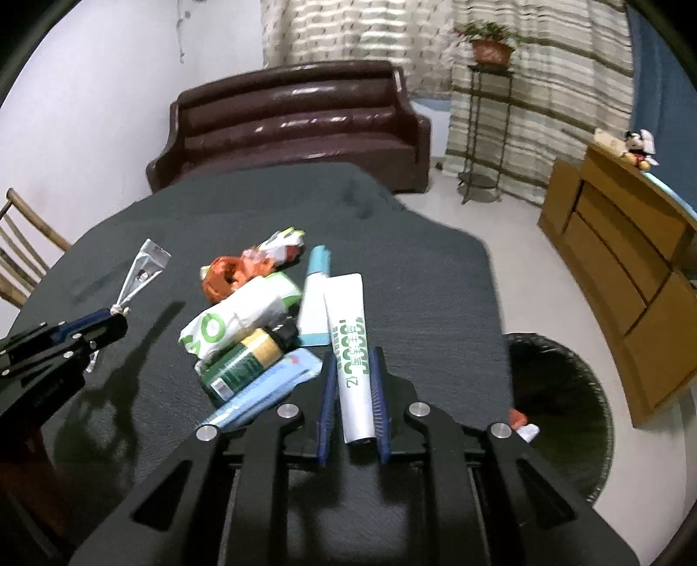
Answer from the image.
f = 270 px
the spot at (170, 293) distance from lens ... 20.8 cm.
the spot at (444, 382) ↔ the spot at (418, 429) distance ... 8.0 cm.
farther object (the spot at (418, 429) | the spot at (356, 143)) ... The spot at (356, 143).
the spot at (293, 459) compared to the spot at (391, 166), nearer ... The spot at (293, 459).
